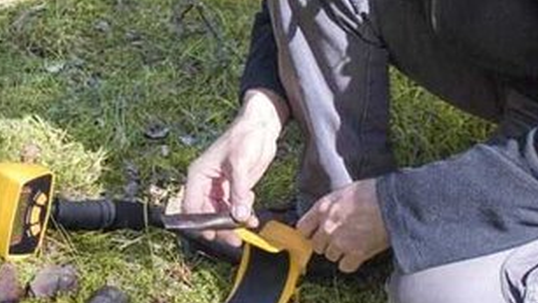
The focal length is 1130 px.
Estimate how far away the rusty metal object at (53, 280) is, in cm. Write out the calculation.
Endpoints: (28, 283), (79, 283)
True size: about 12.3 cm
Size in the image = 79 - 28 = 51 px
Depth = focal length * true size / size in the image = 1130 * 12.3 / 51 = 272.5 cm
